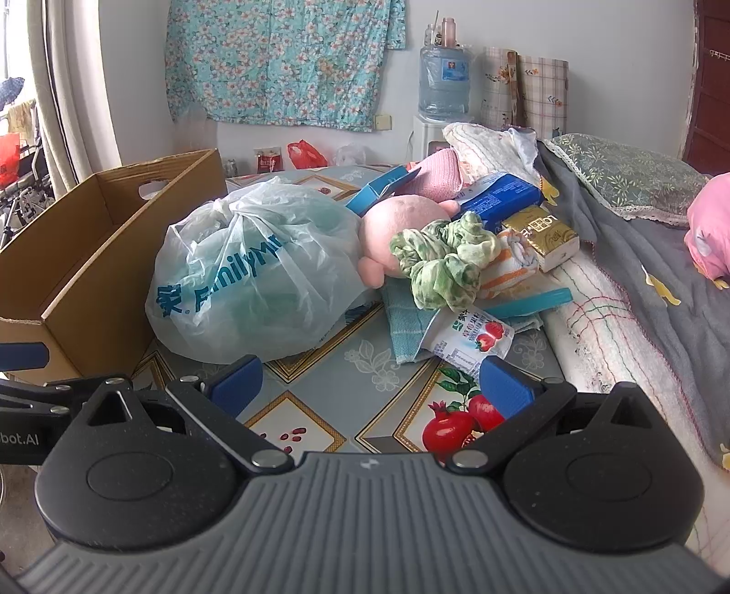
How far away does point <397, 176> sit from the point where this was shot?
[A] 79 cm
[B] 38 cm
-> [B]
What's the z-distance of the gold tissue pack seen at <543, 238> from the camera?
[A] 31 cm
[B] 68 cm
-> [A]
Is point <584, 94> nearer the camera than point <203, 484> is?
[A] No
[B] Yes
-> [A]
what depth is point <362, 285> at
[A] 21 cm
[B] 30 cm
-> [B]
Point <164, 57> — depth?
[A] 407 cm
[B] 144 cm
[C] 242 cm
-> [B]
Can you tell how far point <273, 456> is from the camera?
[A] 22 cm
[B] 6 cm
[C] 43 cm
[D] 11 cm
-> [B]
